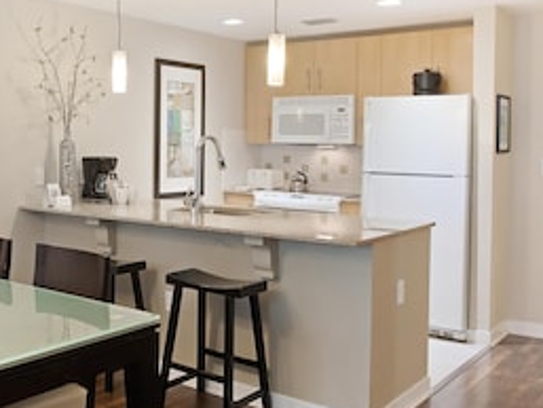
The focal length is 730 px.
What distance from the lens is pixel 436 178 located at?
5.25 metres

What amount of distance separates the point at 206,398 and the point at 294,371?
1.66ft

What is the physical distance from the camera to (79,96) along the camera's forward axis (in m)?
4.72

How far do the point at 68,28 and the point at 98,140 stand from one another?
79 cm

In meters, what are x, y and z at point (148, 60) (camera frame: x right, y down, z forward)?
(-0.91, -1.07, 5.32)

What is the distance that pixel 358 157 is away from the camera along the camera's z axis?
625 cm

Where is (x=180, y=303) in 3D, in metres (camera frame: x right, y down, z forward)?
(-0.49, 0.53, 3.89)

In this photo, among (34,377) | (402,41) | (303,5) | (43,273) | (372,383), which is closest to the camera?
(34,377)

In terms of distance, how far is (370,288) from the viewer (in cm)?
344

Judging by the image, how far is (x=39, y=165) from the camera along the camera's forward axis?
4.48 m

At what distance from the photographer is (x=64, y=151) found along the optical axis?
4.56 meters

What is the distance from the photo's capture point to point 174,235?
3.99m

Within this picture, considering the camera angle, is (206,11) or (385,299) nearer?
(385,299)

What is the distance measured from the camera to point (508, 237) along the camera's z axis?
18.2 ft

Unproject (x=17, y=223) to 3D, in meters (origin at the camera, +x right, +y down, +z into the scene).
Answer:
(-1.58, 0.12, 4.35)

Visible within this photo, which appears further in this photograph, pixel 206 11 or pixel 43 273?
pixel 206 11

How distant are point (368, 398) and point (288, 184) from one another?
318 centimetres

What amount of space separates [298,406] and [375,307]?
62cm

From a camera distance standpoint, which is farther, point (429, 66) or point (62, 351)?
point (429, 66)

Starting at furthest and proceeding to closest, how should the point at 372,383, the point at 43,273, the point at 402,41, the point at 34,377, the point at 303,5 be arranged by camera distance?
the point at 402,41 → the point at 303,5 → the point at 372,383 → the point at 43,273 → the point at 34,377

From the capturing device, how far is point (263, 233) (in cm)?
347

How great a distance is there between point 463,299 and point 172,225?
2.36 meters

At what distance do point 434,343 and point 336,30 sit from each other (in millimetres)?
2441
